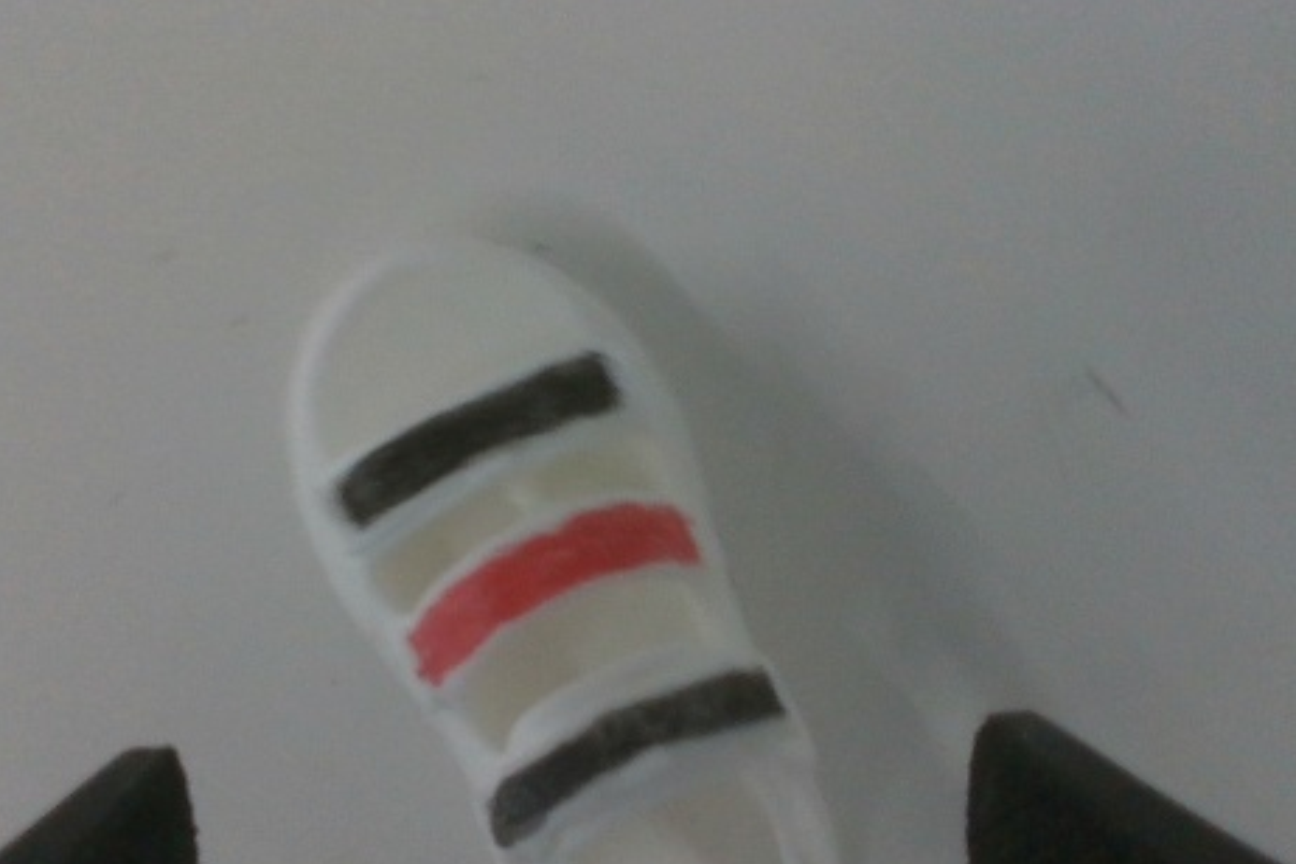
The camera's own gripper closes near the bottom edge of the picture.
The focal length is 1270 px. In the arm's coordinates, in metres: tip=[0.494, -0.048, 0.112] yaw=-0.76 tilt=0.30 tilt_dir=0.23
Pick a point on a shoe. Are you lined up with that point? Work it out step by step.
Shoe: at (556, 638)
Spot straight below the gripper: (528, 699)
Offset right in the picture: about 0.004 m
Offset up in the picture: about 0.007 m
Picture right, in the arm's axes = (cos(yaw), sin(yaw)) = (cos(-0.76), sin(-0.76)) = (0.725, -0.689)
Picture up, in the arm's axes = (-sin(yaw), cos(yaw)) = (0.689, 0.725)
Move = offset right * picture right + offset up * picture up = 0.004 * (0.725, -0.689) + 0.007 * (0.689, 0.725) = (0.008, 0.002) m
Goal = tip + move = (0.494, -0.048) + (0.008, 0.002) = (0.502, -0.046) m
Length of the move = sqrt(0.008^2 + 0.002^2) = 0.008 m
Lined up (within 0.02 m)? 0.008 < 0.02, so yes
